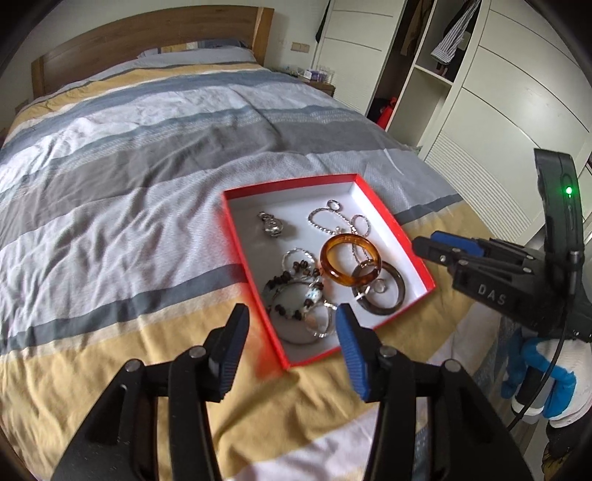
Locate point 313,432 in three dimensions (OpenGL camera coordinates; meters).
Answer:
(0.018, -0.161, -0.152)

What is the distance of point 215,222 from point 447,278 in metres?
0.347

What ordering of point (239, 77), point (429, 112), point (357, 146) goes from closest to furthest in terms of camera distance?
point (357, 146) → point (239, 77) → point (429, 112)

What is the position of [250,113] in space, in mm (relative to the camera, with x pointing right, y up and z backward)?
(-104, 333, -477)

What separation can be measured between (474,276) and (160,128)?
57.6 centimetres

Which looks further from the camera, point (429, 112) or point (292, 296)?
point (429, 112)

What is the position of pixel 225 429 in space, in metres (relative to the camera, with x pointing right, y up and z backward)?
(-0.058, -0.154, -0.143)

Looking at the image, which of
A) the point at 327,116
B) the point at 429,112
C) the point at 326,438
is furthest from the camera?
the point at 429,112

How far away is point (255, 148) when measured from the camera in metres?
0.375

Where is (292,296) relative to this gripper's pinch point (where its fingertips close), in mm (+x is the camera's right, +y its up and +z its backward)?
(0, -15, -106)

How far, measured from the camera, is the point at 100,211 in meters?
0.240

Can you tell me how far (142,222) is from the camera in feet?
0.813

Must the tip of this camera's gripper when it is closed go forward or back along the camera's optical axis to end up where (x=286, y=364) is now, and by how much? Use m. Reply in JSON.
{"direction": "forward", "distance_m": 0.041}

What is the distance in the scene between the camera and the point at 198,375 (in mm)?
66

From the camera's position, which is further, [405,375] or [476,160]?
[476,160]

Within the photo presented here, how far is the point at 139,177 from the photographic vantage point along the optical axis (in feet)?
0.958

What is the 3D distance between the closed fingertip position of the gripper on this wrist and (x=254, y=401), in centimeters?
10.7

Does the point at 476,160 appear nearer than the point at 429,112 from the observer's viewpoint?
Yes

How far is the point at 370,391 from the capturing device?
0.211 feet

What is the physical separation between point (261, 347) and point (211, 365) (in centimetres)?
13.0

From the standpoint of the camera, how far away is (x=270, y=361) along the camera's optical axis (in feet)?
0.616

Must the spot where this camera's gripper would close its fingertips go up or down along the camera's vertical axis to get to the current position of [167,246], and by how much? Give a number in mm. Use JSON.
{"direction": "up", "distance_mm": 38}

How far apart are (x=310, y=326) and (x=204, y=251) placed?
5.51 inches

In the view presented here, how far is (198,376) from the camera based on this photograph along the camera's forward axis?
66 mm

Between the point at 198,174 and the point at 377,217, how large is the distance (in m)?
0.275

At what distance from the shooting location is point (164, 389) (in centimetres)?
6.2
